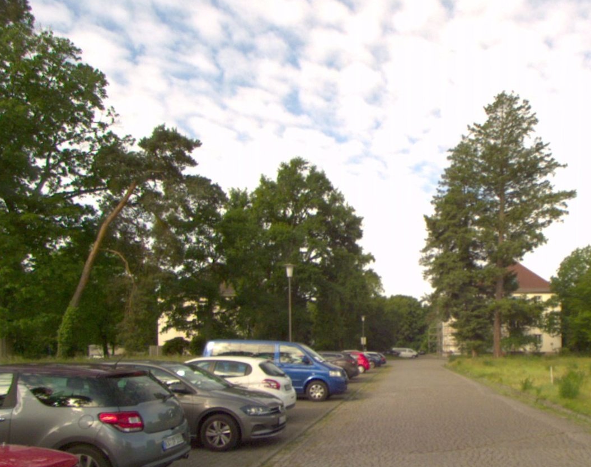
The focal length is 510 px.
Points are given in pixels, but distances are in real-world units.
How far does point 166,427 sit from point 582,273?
255 feet

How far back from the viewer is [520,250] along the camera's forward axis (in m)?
48.0

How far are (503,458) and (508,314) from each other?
47.0 meters

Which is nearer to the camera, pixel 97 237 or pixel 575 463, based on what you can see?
pixel 575 463

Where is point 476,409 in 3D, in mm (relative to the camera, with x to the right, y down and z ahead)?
(5005, 4747, 12890)

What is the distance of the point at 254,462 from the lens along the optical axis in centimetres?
767

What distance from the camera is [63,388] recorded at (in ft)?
19.3

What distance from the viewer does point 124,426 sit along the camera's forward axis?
5573 millimetres

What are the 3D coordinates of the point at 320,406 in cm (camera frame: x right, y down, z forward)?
(80, 527, 1526)

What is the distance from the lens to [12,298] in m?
41.9

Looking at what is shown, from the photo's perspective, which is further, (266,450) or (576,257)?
(576,257)

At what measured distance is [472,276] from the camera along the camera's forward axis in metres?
54.0

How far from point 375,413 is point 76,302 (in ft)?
114

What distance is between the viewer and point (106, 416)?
5.58 m

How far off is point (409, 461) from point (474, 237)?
49.7 meters

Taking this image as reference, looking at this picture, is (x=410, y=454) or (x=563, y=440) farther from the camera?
(x=563, y=440)

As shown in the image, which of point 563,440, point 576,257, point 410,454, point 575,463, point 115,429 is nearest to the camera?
point 115,429

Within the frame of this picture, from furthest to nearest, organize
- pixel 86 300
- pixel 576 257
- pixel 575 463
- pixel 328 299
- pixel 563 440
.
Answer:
pixel 576 257 > pixel 328 299 > pixel 86 300 > pixel 563 440 > pixel 575 463

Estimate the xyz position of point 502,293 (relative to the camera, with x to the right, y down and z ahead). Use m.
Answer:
(22.78, 6.00, 53.08)

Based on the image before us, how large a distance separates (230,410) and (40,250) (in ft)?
144

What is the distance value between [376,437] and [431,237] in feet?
165

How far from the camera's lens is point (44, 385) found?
5910 mm

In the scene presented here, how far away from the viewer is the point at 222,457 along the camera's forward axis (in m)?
7.82
